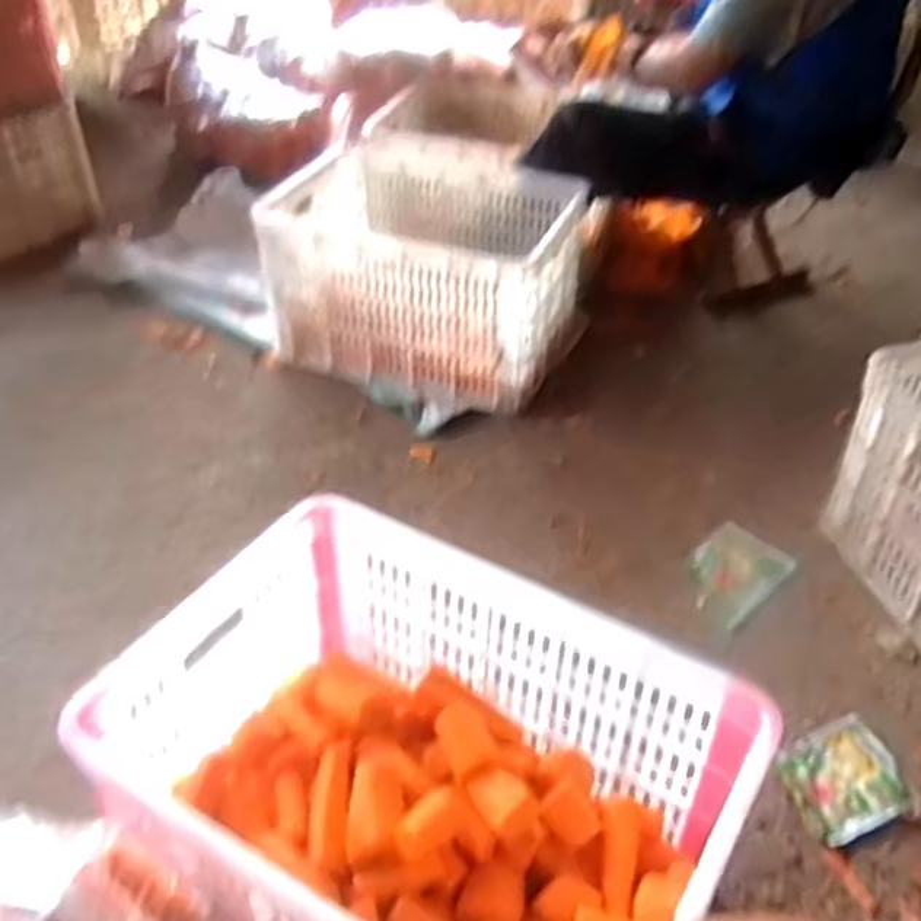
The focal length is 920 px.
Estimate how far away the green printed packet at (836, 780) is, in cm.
105.0
